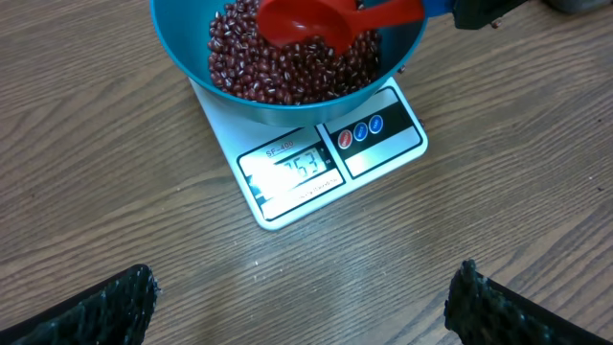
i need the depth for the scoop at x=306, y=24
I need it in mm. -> 220 mm
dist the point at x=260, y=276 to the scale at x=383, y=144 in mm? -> 141 mm
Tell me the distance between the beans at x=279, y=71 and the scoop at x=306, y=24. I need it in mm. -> 38 mm
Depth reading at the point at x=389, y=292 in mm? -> 233 mm
